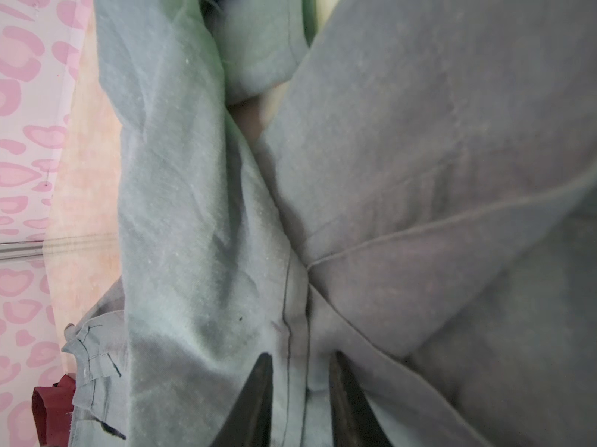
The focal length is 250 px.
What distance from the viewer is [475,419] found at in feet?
0.236

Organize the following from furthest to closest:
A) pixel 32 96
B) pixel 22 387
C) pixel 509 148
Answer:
pixel 22 387
pixel 32 96
pixel 509 148

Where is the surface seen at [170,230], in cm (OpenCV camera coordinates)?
(-6.4, 0.4, 12.5)

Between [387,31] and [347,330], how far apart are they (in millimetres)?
92

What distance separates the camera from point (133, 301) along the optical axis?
5.35 inches

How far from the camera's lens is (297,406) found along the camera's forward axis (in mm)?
103

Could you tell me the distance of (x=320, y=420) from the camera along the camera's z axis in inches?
4.00

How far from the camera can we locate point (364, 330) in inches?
3.44

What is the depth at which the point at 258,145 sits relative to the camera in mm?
121

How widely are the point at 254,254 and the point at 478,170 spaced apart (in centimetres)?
8.7

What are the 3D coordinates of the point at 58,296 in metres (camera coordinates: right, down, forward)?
(-0.523, 0.149, 0.543)

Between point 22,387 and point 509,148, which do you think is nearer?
point 509,148

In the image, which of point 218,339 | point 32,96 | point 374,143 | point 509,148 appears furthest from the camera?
point 32,96

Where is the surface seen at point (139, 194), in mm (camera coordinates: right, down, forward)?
(-81, -14, 129)

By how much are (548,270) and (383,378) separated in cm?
5.5

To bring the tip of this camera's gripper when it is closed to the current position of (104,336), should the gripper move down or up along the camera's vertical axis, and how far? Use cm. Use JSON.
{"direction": "down", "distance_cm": 7.5}

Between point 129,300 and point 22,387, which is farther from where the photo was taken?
point 22,387

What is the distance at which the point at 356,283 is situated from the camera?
0.089 meters

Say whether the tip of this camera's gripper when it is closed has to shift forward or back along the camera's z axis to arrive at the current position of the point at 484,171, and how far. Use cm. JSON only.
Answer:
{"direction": "back", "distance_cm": 3.0}

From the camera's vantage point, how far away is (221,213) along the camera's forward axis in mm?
115

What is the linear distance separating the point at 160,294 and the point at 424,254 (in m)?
0.123

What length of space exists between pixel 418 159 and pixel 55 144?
0.612 meters

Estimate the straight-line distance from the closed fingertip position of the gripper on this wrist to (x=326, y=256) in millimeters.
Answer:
41

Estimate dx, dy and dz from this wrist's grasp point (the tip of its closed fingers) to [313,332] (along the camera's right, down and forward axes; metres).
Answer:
(0.007, -0.010, 0.005)

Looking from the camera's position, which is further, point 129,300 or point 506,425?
point 129,300

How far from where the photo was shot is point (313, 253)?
0.101 meters

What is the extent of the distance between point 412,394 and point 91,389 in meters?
0.442
